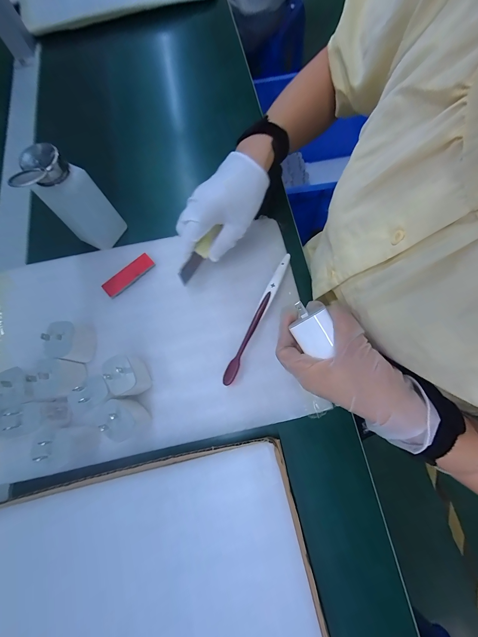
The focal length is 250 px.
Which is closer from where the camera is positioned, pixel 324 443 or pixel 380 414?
pixel 380 414

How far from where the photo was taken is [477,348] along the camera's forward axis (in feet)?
0.532

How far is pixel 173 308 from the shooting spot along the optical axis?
33.6cm

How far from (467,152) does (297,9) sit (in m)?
1.390

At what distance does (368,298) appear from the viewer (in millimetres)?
231

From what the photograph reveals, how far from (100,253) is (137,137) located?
651 mm

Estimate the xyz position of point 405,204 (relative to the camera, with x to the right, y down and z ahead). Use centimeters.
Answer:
(12.9, -8.8, 19.5)

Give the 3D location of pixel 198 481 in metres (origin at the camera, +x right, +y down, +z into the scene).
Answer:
(-0.044, 0.179, 0.279)

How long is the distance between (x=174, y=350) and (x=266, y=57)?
1297mm

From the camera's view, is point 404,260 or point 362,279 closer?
point 404,260

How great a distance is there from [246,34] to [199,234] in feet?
3.331

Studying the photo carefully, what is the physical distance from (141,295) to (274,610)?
365mm

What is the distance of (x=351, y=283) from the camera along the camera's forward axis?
251 millimetres

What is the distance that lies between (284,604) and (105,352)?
0.321m

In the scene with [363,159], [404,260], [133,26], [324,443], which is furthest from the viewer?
[133,26]

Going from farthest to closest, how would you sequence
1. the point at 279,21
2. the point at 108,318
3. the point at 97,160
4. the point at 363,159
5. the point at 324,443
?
the point at 279,21 > the point at 97,160 > the point at 108,318 > the point at 324,443 > the point at 363,159

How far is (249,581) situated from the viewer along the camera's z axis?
0.248m

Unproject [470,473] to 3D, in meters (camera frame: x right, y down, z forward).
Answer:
(0.197, 0.132, 0.216)

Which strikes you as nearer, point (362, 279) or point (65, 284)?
point (362, 279)

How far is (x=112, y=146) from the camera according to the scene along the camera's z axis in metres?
0.762

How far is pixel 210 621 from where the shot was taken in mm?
242

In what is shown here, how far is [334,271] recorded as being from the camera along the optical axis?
267 millimetres

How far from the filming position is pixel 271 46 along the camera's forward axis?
993 millimetres
